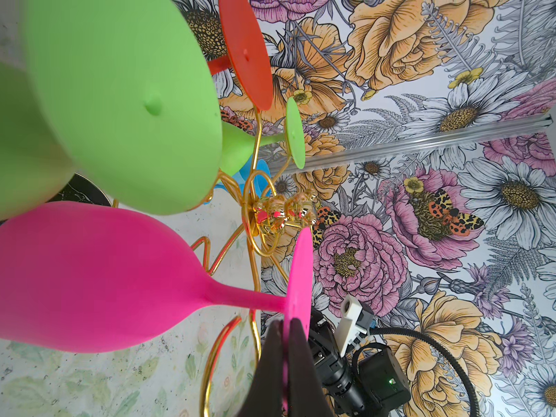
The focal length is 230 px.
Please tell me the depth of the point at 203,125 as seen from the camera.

0.106 metres.

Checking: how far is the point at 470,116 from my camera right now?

0.701 metres.

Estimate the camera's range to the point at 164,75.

0.087 metres.

